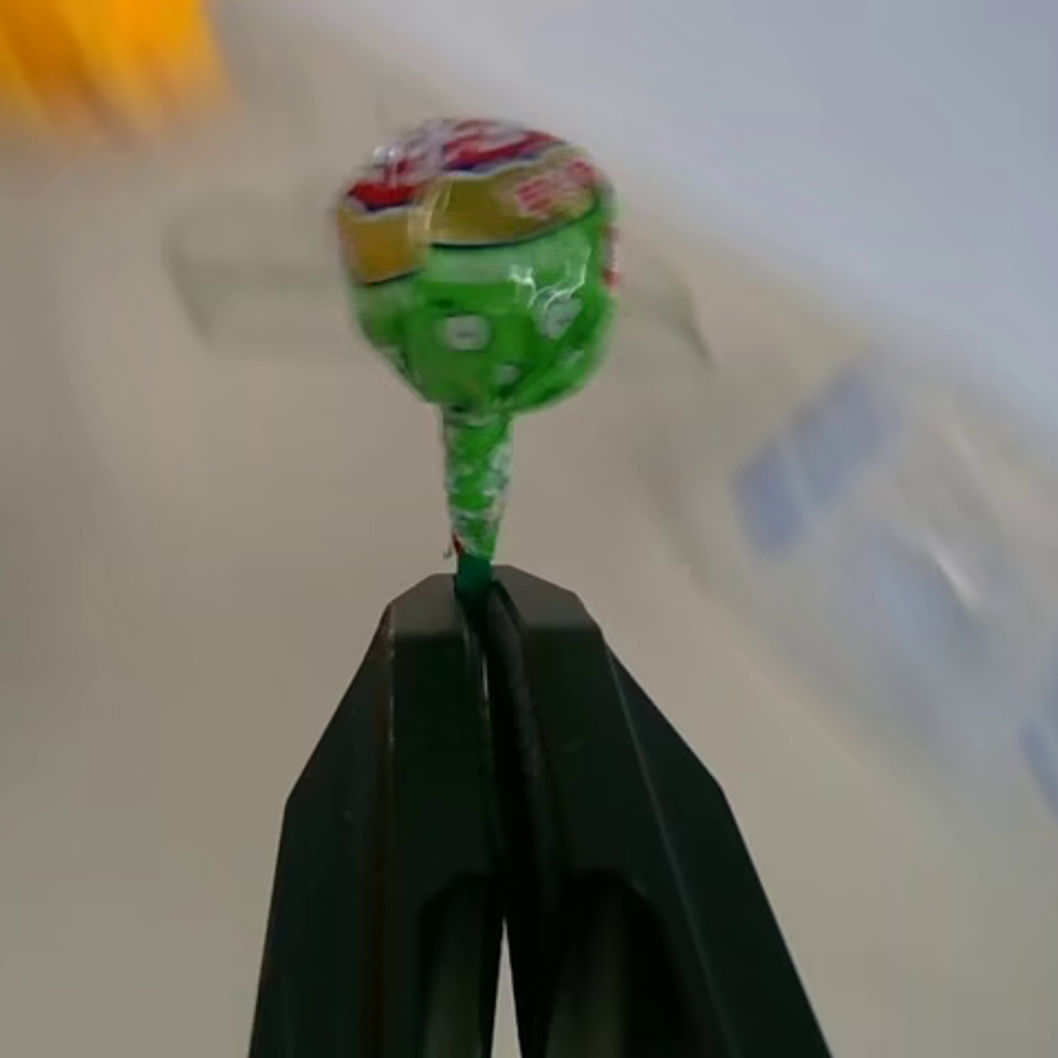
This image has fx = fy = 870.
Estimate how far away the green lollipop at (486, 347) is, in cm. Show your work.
True span ≈ 2.4 cm
Edges: (403, 378), (612, 301)
Span in the image = √((612 − 403)² + (378 − 301)²) = 223 px
Distance = focal length × true span ÷ span in the image = 870 × 2.4 ÷ 223 = 9.4 cm
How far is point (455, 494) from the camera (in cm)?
9.8
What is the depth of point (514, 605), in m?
0.084
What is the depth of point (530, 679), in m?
0.072
